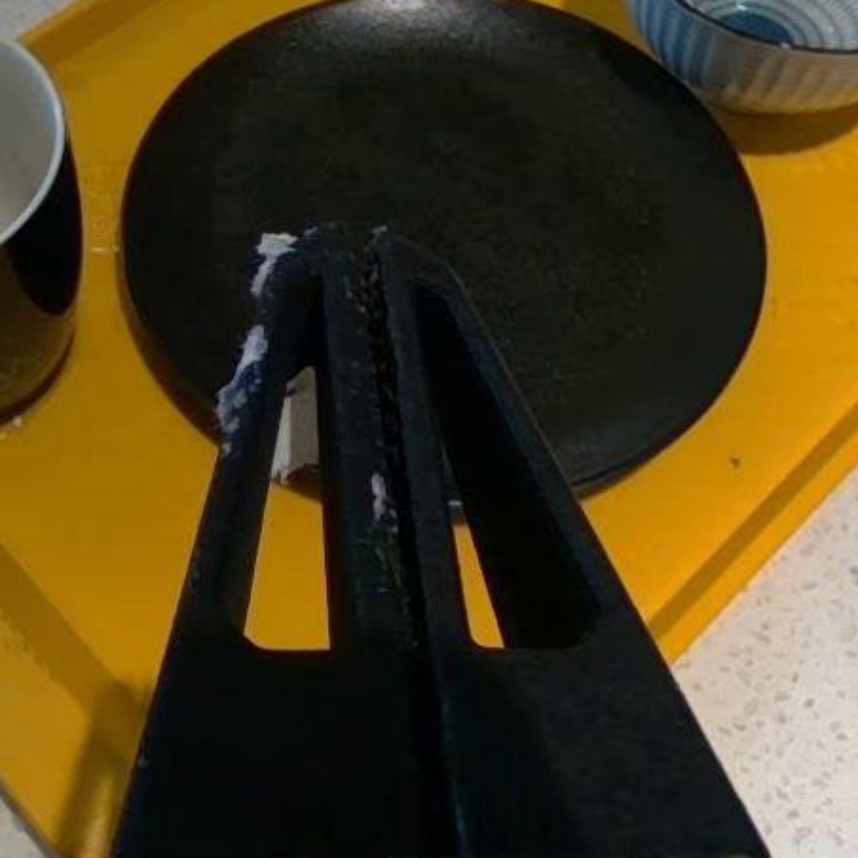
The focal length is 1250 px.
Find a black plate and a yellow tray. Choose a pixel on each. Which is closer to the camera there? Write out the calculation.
Black plate: pixel (448, 116), depth ≈ 43.7 cm
Yellow tray: pixel (2, 534), depth ≈ 36.0 cm
Depths: 36.0 < 43.7
Closer: yellow tray
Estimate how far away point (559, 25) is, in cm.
44.7
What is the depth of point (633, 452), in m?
0.356
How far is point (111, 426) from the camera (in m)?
0.377
